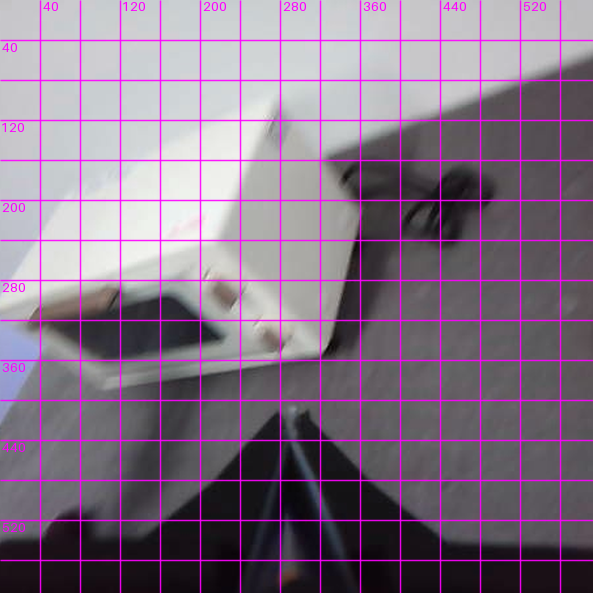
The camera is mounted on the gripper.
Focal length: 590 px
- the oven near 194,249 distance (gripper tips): 37.4cm
